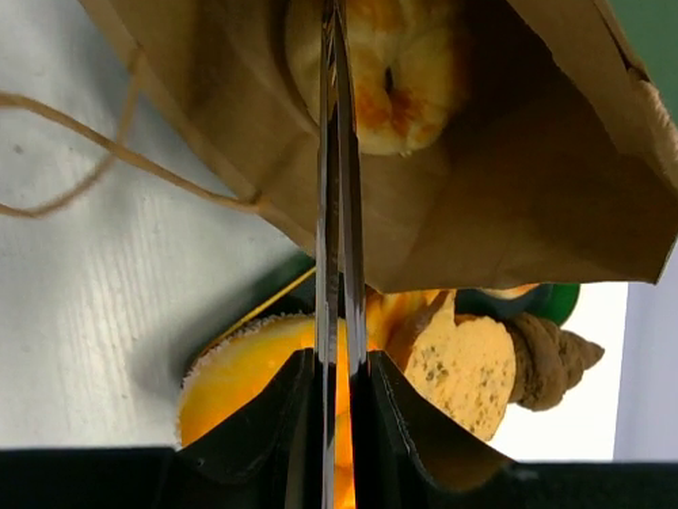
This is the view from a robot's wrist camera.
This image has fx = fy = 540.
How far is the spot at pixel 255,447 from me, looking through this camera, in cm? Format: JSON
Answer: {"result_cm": 7.9}
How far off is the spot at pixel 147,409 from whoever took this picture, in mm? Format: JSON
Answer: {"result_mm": 275}
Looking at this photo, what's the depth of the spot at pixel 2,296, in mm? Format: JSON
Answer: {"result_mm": 230}
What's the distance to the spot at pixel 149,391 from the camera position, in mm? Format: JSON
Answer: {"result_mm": 274}
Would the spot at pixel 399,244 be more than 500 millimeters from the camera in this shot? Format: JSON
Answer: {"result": false}
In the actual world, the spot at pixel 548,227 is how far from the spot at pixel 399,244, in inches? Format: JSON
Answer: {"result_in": 3.0}
